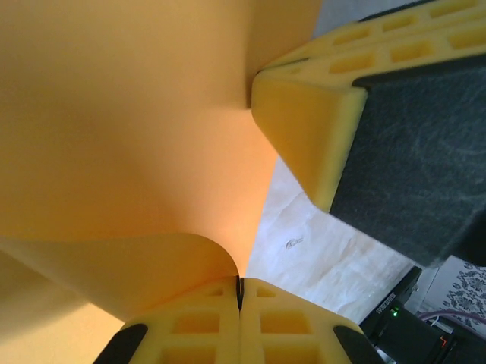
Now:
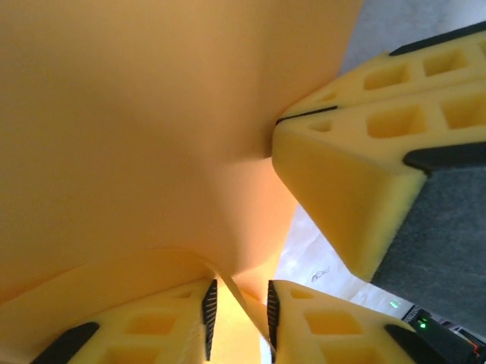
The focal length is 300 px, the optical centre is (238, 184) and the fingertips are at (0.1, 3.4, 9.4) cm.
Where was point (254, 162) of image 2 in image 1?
[237, 113]
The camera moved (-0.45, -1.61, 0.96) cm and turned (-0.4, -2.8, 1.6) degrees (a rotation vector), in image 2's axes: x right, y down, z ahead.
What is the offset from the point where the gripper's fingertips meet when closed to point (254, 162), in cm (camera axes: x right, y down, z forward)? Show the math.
Same point in image 1: (237, 113)
Lens distortion: small
With the camera's turn undone = (237, 113) rotated by (0.4, 2.8, -1.6) degrees = (250, 111)
Parallax in y = 111 - 162 = -51 px
Pixels from centre = 111 - 184 = -73 px
Depth = (focal length * move down - pixels from centre * move ahead) / parallax = (300 * (-1.61) - (-73) * 0.96) / (-51) = (-483 - (-70.08)) / (-51) = -412.92 / (-51) = 8.1 cm
Right of the camera = (x - centre x) * depth / focal length = (254 - 238) * 8.1 / 300 = 0.4 cm
Down from the camera = (y - centre y) * depth / focal length = (162 - 184) * 8.1 / 300 = -0.6 cm
Offset = (right, down, depth) - fingertips = (0.4, -0.6, 8.1) - (0.1, 3.4, 9.4) = (0.3, -4.0, -1.3) cm
Between the fingers? no
